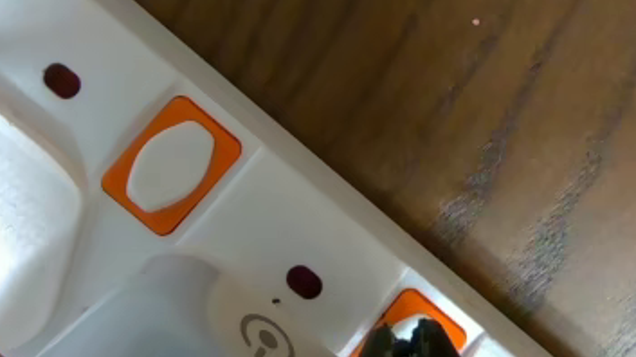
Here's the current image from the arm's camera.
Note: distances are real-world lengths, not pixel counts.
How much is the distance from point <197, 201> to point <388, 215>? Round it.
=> About 4 cm
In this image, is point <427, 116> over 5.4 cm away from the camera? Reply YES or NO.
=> YES
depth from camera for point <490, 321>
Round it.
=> About 11 cm
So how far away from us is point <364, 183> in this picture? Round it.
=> About 12 cm
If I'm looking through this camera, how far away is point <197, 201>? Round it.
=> About 11 cm
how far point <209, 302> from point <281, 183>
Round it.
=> About 3 cm
